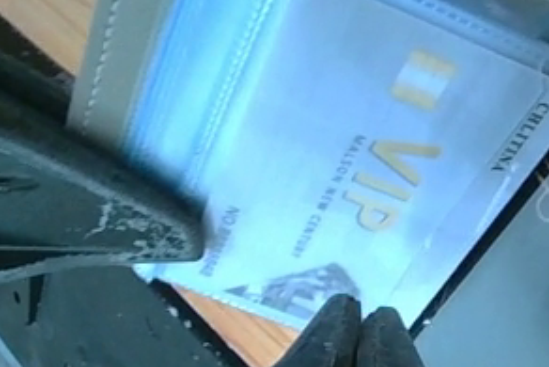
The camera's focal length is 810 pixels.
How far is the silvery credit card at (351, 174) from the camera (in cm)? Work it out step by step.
Actual size ≈ 5.5 cm
Edge pixels: (226, 118), (479, 232)
Size in the image = √((479 - 226)² + (232 - 118)²) = 277 px
Depth = focal length · actual size / size in the image = 810 · 5.5 / 277 = 16.1 cm
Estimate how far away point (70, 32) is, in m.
0.286
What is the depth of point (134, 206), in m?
0.161
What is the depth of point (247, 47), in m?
0.138
